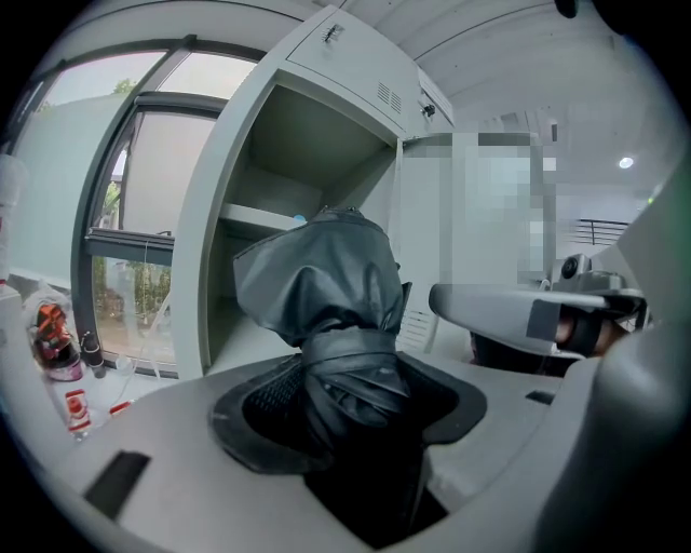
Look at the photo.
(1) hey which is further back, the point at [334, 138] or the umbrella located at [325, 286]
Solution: point at [334, 138]
